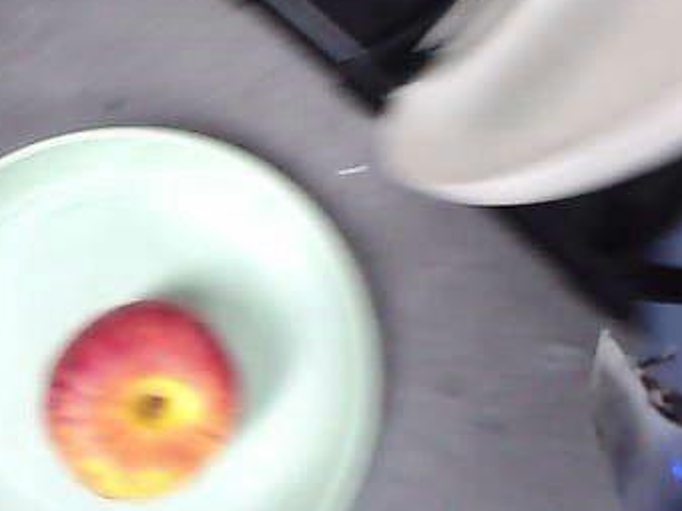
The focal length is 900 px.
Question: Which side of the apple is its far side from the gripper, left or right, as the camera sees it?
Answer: left

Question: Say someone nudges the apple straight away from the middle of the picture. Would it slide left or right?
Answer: left

